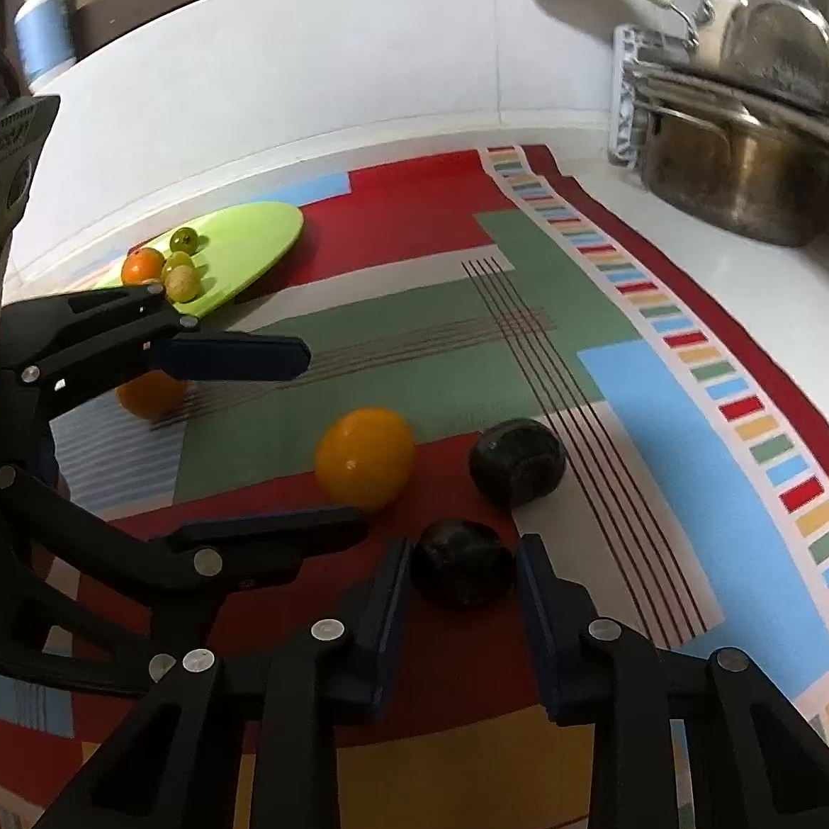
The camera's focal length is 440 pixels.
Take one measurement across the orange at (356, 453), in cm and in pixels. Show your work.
True size ≈ 3.1 cm
Endpoints: (319, 443), (411, 470)
Apparent size = √((411 − 319)² + (470 − 443)²) = 96 px
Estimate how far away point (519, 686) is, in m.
0.107
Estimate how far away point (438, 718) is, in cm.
10.2
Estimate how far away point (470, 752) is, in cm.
9.5
